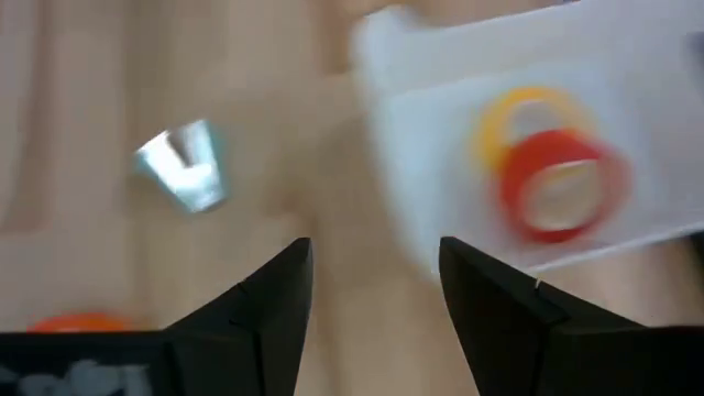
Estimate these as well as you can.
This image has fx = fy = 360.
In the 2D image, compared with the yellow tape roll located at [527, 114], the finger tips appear lower.
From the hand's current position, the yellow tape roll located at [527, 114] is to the right.
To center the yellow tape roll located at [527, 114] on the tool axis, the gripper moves 0.102 metres to the right and 0.025 metres up.
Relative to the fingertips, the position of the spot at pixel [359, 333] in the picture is lower.
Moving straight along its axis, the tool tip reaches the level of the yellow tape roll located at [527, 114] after 0.136 metres.
